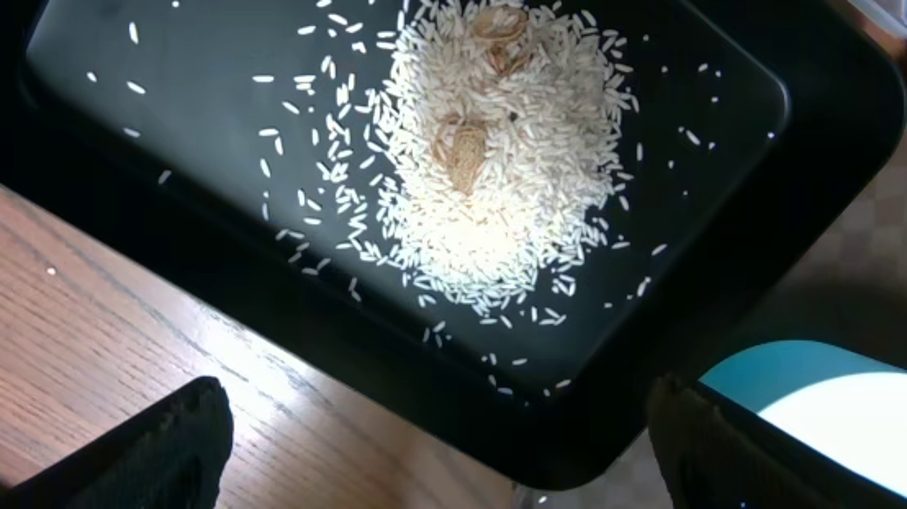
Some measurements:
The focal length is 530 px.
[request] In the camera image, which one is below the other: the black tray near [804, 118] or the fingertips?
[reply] the fingertips
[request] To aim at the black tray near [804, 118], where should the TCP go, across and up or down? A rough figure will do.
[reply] 14 cm to the right; 2 cm up
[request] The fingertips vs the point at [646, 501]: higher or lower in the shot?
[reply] higher
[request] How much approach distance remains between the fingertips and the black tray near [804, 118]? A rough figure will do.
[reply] 12 cm
